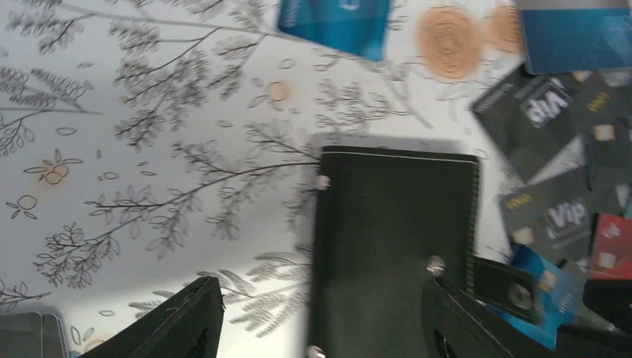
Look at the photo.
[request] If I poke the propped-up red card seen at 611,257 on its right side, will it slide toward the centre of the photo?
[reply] yes
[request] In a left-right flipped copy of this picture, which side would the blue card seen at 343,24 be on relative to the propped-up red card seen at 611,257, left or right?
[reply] right
